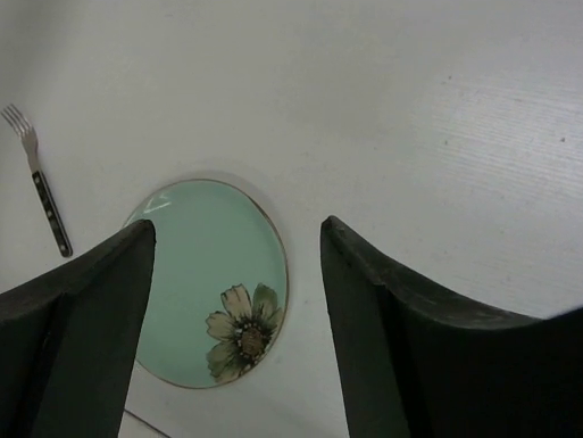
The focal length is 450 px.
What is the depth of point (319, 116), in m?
0.432
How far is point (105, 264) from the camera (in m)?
0.102
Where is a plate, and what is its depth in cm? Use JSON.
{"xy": [218, 298], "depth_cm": 43.8}
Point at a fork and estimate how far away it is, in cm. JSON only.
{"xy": [14, 116], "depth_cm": 58.9}
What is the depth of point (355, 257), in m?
0.104
